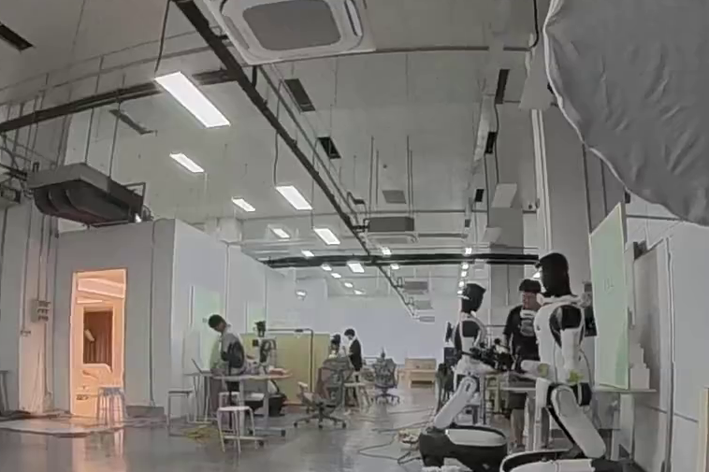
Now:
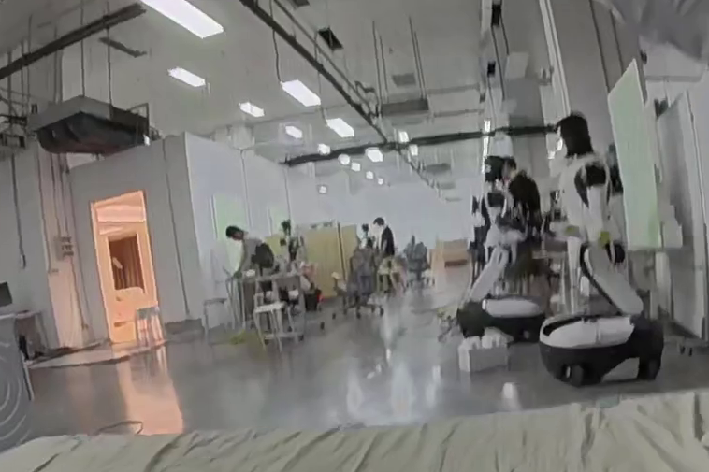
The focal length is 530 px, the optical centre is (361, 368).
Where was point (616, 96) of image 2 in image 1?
[598, 237]
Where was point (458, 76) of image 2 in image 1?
[447, 198]
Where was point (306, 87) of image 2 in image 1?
[299, 192]
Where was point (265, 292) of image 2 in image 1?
[230, 391]
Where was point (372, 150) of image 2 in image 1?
[354, 262]
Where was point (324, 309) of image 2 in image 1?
[286, 416]
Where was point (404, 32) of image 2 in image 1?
[400, 149]
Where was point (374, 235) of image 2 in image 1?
[344, 346]
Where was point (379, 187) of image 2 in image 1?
[355, 298]
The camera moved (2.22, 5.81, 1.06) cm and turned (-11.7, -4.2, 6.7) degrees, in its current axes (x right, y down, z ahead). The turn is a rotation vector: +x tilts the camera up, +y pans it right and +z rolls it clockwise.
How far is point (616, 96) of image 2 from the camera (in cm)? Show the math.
Same point in image 1: (598, 237)
Lens distortion: too large to triangulate
Estimated depth ≈ 380.5 cm
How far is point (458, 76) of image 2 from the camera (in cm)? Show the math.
Same point in image 1: (447, 198)
Lens distortion: too large to triangulate
Estimated depth ≈ 740.8 cm
